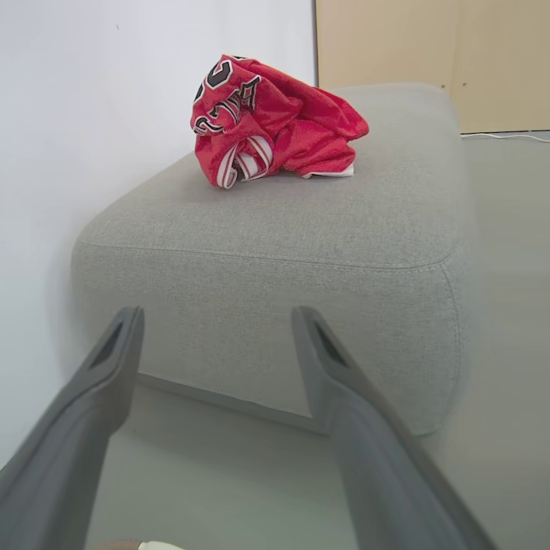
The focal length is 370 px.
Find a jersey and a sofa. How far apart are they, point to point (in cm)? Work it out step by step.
Jersey: at (271, 123), depth ≈ 45.7 cm
Sofa: at (288, 252), depth ≈ 39.4 cm
Offset across the image ≈ 16.7 cm
Depth offset = 45.7 − 39.4 = 6.3 cm
Total distance = √(offset across the image² + depth offset²) = √(16.7² + 6.3²) = 17.8 cm
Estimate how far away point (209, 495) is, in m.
0.514
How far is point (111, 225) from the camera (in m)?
0.522
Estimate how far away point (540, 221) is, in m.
0.980
